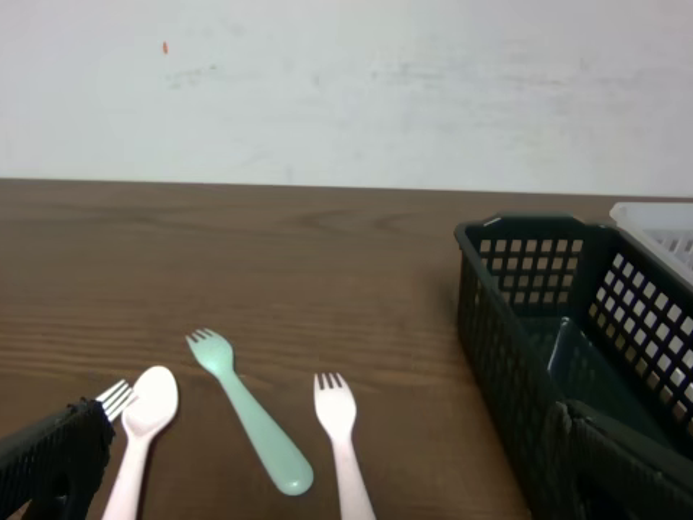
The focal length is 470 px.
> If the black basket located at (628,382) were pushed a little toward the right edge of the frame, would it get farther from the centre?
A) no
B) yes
B
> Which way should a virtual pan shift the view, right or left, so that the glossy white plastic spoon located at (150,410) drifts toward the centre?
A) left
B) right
A
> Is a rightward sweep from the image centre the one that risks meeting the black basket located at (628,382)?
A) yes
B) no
A
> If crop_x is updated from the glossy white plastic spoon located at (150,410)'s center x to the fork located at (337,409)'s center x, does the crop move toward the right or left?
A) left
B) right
B
